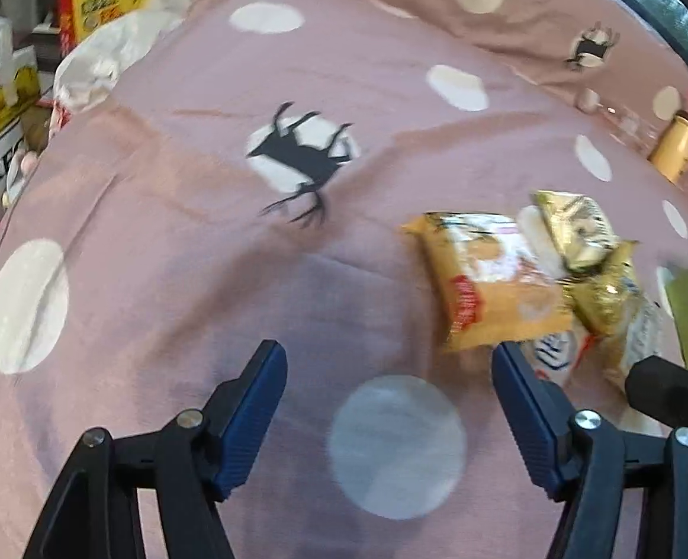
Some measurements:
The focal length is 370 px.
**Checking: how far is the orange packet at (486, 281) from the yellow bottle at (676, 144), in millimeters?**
Around 615 mm, point to point.

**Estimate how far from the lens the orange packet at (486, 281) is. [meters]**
0.171 m from the camera.

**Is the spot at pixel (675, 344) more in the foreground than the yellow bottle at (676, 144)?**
yes

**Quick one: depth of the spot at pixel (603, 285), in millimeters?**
I'd say 193 mm.

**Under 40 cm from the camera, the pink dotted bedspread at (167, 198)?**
yes

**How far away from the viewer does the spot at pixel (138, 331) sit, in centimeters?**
Roughly 14.3 cm from the viewpoint.

